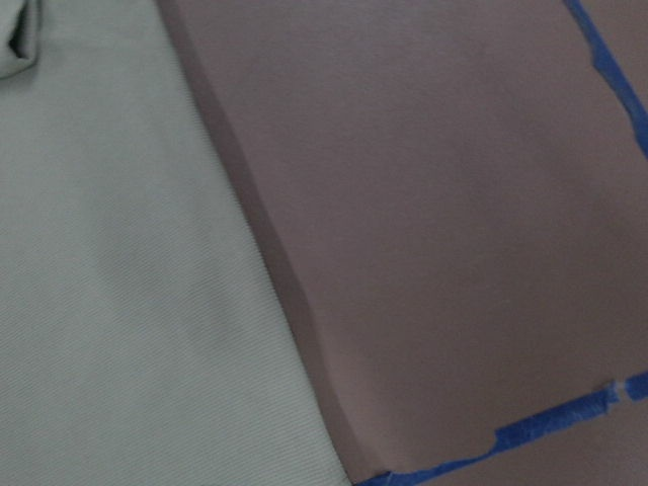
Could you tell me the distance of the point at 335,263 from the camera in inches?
9.57

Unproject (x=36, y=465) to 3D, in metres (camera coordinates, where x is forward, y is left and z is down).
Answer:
(0.270, 0.167, 0.130)

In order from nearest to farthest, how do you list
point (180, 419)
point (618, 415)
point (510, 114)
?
point (618, 415), point (510, 114), point (180, 419)

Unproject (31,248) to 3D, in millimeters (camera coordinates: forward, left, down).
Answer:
(285, 179, 4)

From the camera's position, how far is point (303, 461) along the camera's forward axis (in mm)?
231

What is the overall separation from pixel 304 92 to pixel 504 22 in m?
0.11

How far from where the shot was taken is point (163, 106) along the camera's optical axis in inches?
10.74

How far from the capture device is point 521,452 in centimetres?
21.4

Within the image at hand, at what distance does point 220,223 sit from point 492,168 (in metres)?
0.14

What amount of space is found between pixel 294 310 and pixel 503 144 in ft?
0.44

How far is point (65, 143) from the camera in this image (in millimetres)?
287

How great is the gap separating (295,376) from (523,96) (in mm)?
179

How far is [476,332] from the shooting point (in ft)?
0.73

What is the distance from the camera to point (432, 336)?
0.749 feet

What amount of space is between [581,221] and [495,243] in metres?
0.04

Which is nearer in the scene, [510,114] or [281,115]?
[510,114]

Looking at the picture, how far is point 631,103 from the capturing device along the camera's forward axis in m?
0.22

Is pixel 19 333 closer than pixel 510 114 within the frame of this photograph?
No

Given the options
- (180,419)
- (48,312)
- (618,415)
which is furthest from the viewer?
(48,312)

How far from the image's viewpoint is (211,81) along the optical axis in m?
0.27

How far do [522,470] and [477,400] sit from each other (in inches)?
1.40

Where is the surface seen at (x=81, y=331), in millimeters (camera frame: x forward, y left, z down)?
(272, 142, 52)
